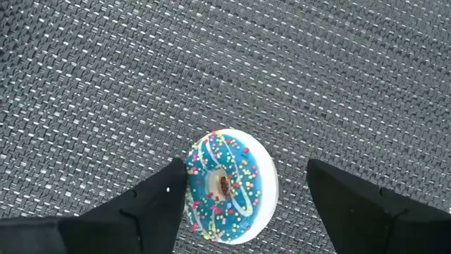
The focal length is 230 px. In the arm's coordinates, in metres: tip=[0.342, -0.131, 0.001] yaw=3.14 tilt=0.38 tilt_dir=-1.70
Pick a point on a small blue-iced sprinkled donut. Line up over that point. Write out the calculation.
Small blue-iced sprinkled donut: pixel (229, 187)
Going straight down, the gripper lands at: (247, 167)
Offset right in the picture ≈ -0.009 m
Offset up in the picture ≈ -0.006 m
Picture right, in the arm's axes = (cos(yaw), sin(yaw)) = (cos(3.14), sin(3.14)) = (-1.000, 0.002)
Picture up, in the arm's axes = (-sin(yaw), cos(yaw)) = (-0.002, -1.000)
Move = offset right · picture right + offset up · picture up = -0.009 · (-1.000, 0.002) + (-0.006) · (-0.002, -1.000) = (0.009, 0.006) m
Goal = tip + move = (0.342, -0.131) + (0.009, 0.006) = (0.351, -0.125) m
Distance to move = √(0.009² + 0.006²) = 0.011 m
Lined up before the move (within 0.02 m)? 0.011 < 0.02, so yes
